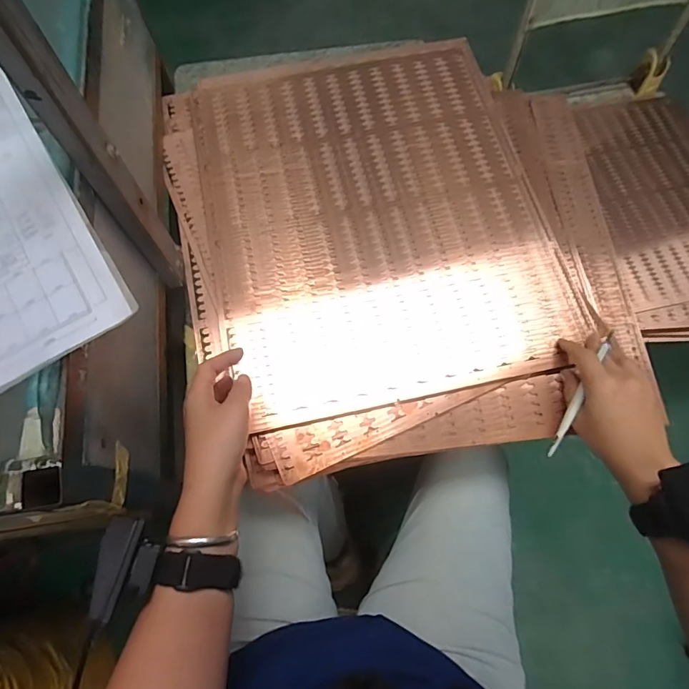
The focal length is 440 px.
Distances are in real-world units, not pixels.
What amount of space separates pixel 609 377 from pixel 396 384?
20.5cm

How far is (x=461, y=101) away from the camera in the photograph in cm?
61.4

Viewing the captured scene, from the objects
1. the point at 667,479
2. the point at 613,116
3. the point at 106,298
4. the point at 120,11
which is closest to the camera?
the point at 106,298

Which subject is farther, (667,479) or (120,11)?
(120,11)

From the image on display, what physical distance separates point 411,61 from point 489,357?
0.453 m

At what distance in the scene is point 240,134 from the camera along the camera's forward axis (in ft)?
1.949

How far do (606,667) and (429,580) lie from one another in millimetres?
650

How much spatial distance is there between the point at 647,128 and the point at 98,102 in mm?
1083

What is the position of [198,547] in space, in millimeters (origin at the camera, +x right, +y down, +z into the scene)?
(-108, 150, 328)

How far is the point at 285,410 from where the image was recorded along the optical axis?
0.472 m

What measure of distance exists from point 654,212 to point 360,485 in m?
0.826

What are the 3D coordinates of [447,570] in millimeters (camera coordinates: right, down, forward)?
(115, 253, 495)

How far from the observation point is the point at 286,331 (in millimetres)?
500

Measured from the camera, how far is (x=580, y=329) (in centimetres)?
50.3

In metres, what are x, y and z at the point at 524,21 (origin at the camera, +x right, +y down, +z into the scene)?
(0.368, -0.660, 0.904)

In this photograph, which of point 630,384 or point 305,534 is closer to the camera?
point 630,384

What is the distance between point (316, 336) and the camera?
49.7 cm

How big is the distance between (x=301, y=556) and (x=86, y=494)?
30.2cm

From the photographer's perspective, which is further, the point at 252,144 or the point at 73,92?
the point at 252,144

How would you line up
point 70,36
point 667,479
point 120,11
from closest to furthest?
point 667,479, point 70,36, point 120,11

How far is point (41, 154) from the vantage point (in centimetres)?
34.9

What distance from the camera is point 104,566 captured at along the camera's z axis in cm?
30.6

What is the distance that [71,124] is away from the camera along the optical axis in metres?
0.317
